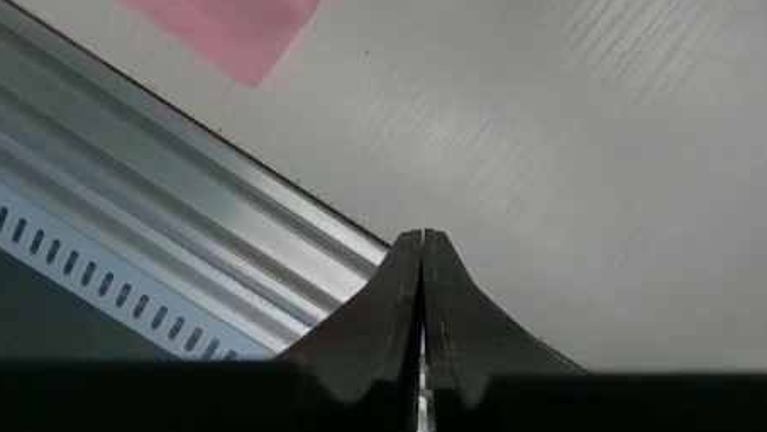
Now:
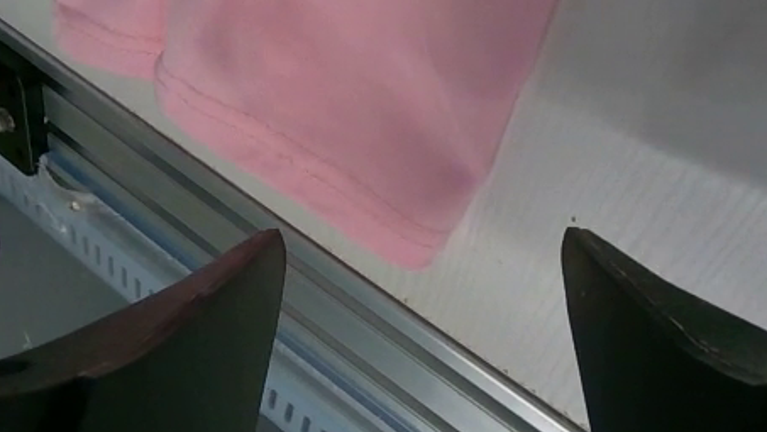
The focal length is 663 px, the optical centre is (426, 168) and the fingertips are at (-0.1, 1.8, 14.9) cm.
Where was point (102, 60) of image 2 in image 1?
out of view
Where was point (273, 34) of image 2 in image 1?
out of view
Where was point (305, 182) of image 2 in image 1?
[164, 6]
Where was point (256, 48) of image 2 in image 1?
out of view
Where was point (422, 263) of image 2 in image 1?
[253, 82]
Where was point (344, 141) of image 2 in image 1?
out of view
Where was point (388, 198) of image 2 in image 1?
[233, 27]
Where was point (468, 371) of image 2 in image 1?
[265, 185]
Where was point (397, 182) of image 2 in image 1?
[241, 15]
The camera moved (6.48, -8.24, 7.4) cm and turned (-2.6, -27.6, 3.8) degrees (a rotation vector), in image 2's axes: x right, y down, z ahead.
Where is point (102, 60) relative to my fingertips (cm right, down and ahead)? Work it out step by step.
Same point in image 1: out of view, so can't triangulate
Estimated depth ≈ 25.3 cm
Right of the camera ≈ -12.5 cm
Down from the camera ≈ -4.2 cm
Offset = (right, down, depth) - fingertips = (-12.5, -4.2, 25.3) - (-0.1, 1.8, 14.9) = (-12.4, -6.0, 10.4) cm
Would the fingertips close on that exact spot? no
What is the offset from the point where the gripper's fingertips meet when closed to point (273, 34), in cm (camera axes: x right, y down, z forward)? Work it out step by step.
Same point in image 1: out of view, so can't triangulate
Estimated depth ≈ 21.2 cm
Right of the camera = (x - centre x) · depth / focal length = (273 - 426) · 21.2 / 663 = -4.9 cm
Down from the camera = (y - centre y) · depth / focal length = (34 - 168) · 21.2 / 663 = -4.3 cm
Offset = (right, down, depth) - fingertips = (-4.9, -4.3, 21.2) - (-0.1, 1.8, 14.9) = (-4.8, -6.1, 6.3) cm
Would the fingertips close on that exact spot? no
